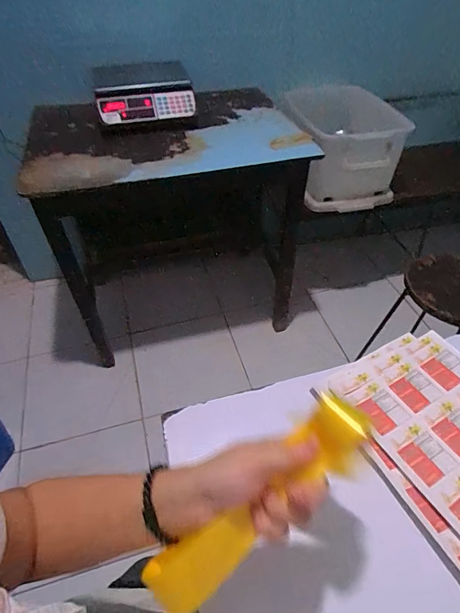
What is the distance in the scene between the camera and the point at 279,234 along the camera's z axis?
141.6 cm

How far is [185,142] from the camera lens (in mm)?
1096

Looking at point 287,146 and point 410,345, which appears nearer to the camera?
point 410,345

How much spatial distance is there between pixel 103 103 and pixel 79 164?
250mm

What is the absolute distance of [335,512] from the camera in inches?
17.17

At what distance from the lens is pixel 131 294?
1.577 metres

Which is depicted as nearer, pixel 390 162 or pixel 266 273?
pixel 390 162

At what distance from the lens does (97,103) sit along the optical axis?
3.816 feet

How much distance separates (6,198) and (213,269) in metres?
0.918

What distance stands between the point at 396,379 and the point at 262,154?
2.318ft

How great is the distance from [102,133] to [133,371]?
0.890 metres

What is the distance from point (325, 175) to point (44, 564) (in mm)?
1230

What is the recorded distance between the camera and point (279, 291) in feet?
5.214

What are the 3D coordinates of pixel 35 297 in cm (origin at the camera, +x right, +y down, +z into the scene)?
(-91.0, -4.4, 180.1)

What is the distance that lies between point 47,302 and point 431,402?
167.8cm

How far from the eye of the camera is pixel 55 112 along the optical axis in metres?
1.175

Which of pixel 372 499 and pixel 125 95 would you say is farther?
pixel 125 95

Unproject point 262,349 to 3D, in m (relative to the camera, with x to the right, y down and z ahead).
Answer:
(0.140, 0.185, 1.674)

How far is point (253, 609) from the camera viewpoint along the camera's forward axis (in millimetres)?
381

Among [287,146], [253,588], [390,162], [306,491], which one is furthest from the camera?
[390,162]

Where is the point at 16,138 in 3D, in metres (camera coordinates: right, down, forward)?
(-0.742, -0.585, 1.339)

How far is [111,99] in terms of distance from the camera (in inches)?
46.06

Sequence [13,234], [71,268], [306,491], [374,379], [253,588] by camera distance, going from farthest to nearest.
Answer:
[13,234], [71,268], [374,379], [253,588], [306,491]
